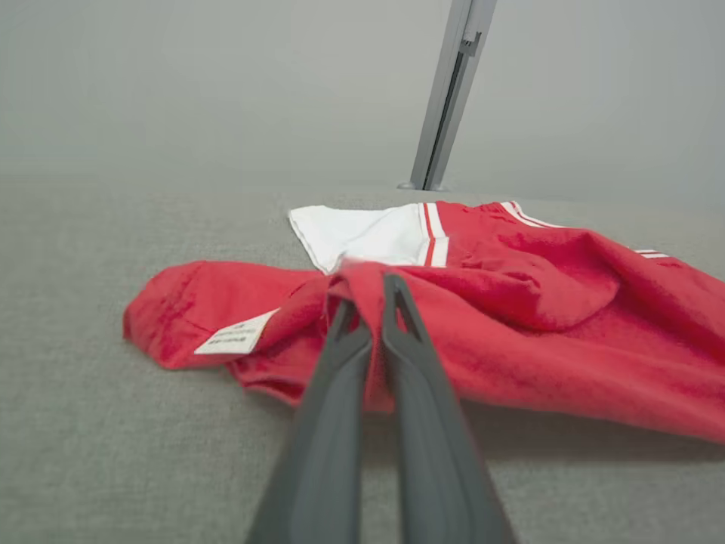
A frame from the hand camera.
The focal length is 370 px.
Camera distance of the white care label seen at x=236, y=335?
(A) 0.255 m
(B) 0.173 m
B

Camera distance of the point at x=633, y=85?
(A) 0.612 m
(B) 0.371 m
A

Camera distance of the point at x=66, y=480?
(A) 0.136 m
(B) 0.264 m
A

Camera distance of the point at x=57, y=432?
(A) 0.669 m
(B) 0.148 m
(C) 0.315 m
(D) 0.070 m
B

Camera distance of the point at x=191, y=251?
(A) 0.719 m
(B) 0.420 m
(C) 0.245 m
C

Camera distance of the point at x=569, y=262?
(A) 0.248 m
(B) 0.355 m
A

